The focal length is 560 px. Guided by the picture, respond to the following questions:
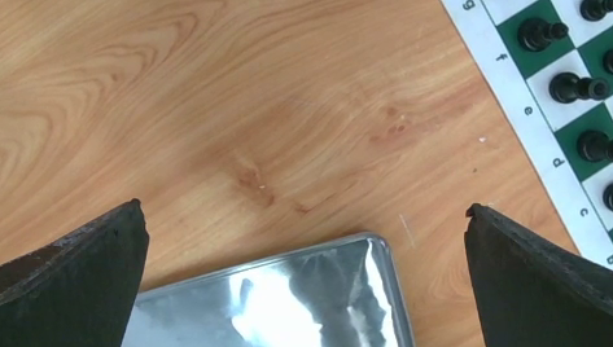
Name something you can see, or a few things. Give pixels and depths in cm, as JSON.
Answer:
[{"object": "silver tin", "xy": [270, 339], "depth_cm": 34.4}]

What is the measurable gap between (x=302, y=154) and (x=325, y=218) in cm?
4.1

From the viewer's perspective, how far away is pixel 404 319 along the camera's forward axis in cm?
34.4

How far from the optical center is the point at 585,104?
13.24 inches

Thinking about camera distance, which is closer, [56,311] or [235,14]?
[56,311]

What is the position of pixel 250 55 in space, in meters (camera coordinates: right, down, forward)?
(-0.032, -0.068, 0.317)

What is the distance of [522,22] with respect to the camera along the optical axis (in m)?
0.324

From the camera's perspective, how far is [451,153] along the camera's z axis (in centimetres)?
33.6

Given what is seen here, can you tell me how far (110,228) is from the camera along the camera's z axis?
0.123 metres

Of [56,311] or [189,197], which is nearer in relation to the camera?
[56,311]

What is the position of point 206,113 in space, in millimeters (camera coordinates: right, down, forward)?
(-57, -35, 321)

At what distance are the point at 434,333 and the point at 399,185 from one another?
0.321 feet

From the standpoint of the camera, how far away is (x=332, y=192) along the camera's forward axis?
33.5 cm

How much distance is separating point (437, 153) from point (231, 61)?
13.3 cm

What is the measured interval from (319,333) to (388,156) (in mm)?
116

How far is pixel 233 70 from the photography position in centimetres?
31.8

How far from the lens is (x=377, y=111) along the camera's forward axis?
32.9 cm
